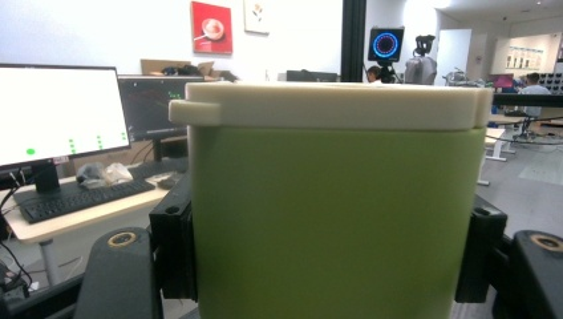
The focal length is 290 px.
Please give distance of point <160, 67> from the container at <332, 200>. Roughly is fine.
My estimate is 3068 mm.
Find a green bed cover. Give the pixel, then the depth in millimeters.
I don't see any green bed cover in this image.
